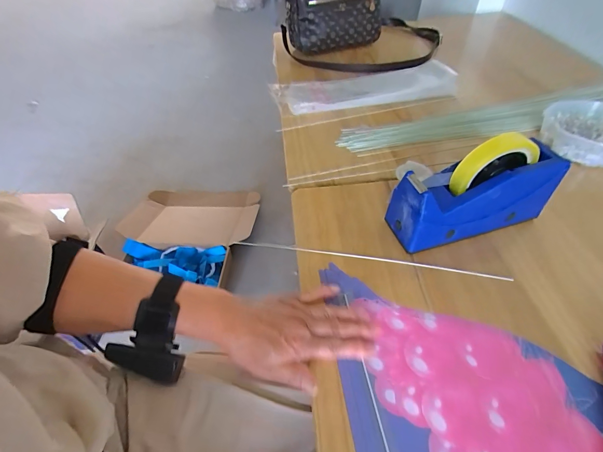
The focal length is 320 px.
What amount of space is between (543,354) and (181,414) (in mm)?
370

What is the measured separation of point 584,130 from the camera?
544mm

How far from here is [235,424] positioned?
306 mm

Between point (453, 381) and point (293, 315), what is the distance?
17.3 cm

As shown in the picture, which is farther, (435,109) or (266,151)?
(266,151)

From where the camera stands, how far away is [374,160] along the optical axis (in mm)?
563

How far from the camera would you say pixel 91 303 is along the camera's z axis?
28.2cm

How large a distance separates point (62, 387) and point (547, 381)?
431mm

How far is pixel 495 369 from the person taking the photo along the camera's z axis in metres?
0.322

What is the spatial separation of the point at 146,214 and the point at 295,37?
82.9cm

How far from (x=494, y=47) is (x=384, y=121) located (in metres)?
0.556

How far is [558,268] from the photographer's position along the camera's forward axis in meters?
0.421

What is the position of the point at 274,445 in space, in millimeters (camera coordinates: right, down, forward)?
(-27, 217, 314)

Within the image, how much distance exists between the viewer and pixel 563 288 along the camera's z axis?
1.341 ft

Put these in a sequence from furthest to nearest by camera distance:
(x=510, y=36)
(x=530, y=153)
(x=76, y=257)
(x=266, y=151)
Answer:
1. (x=266, y=151)
2. (x=510, y=36)
3. (x=530, y=153)
4. (x=76, y=257)

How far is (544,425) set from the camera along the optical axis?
0.947 feet

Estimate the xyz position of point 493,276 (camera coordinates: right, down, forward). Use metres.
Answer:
(0.238, 0.062, 0.394)

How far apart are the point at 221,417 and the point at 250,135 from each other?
1430 mm

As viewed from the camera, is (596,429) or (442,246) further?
(442,246)

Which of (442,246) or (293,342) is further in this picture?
(442,246)

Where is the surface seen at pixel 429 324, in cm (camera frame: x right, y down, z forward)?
(14.3, 11.0, 35.5)

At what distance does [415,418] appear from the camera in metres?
0.299

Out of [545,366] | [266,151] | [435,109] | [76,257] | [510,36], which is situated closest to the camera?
[76,257]
